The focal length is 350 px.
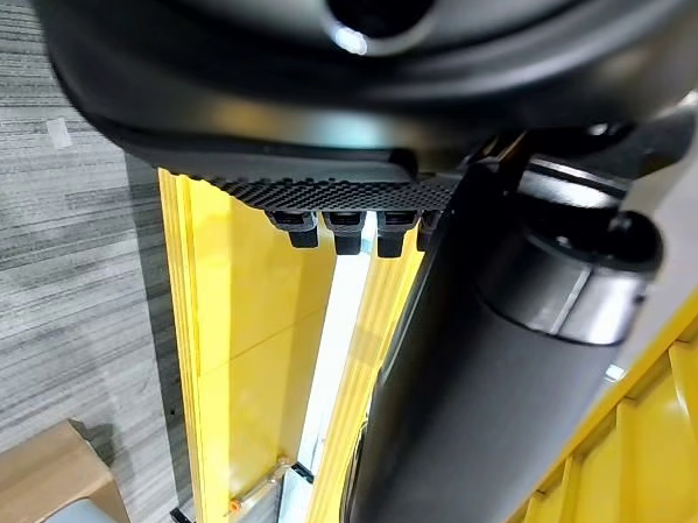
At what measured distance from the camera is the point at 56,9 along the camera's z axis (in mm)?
45

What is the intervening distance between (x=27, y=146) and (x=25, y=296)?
0.250 m

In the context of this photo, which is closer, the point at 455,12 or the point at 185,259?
the point at 455,12

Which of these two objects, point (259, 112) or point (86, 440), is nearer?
point (259, 112)

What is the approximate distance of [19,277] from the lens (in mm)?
608

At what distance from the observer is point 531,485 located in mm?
58

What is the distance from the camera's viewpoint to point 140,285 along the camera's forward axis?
77.8 centimetres

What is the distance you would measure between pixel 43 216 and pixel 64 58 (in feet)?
2.338

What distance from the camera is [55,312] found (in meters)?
0.672

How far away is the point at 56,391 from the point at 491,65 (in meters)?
0.957

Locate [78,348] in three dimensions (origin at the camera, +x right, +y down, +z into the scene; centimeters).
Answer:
(-53.3, 17.5, 73.1)

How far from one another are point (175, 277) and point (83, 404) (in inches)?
16.04

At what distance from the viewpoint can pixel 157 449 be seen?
3.404ft

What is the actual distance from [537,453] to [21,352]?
2.839 feet

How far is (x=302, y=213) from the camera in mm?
142

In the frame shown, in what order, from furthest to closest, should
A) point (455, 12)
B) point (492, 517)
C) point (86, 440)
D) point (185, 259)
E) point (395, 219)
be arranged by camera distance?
1. point (86, 440)
2. point (185, 259)
3. point (395, 219)
4. point (492, 517)
5. point (455, 12)

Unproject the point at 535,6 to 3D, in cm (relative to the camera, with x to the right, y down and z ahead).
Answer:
(2.0, -2.7, 3.8)

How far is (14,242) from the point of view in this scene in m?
0.586

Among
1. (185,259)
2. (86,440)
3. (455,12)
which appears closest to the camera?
(455,12)

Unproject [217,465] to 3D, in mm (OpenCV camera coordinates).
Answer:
(-360, 561, 973)

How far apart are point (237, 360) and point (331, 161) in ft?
2.824

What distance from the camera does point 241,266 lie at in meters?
0.718

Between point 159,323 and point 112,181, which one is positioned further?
point 159,323
